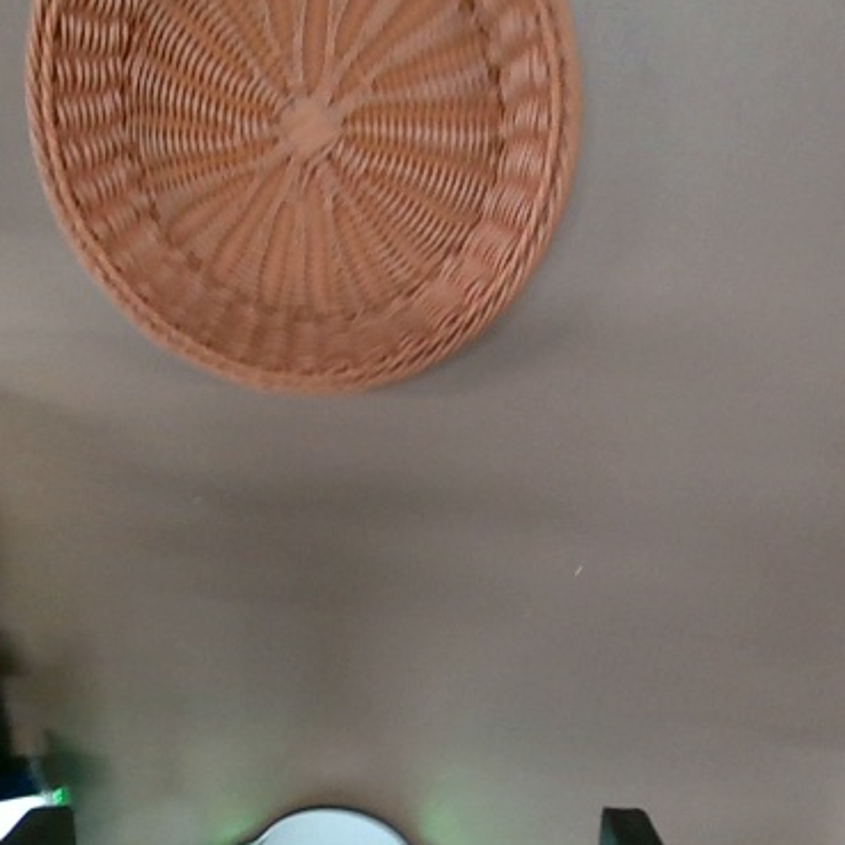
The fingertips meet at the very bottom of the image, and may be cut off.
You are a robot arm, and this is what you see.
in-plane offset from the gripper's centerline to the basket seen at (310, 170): 0.045m to the left, 0.205m up
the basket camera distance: 0.521m
